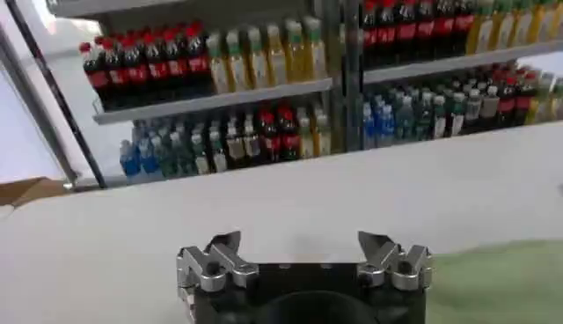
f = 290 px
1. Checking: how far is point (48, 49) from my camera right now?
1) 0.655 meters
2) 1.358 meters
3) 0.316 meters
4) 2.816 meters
2
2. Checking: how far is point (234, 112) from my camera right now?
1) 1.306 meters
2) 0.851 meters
1
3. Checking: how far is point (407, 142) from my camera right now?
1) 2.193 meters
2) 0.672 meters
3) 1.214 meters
3
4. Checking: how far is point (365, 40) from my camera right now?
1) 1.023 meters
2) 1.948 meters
1
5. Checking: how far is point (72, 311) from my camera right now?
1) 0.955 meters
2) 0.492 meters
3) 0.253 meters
3
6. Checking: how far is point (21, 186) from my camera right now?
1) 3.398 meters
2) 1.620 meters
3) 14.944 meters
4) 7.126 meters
2
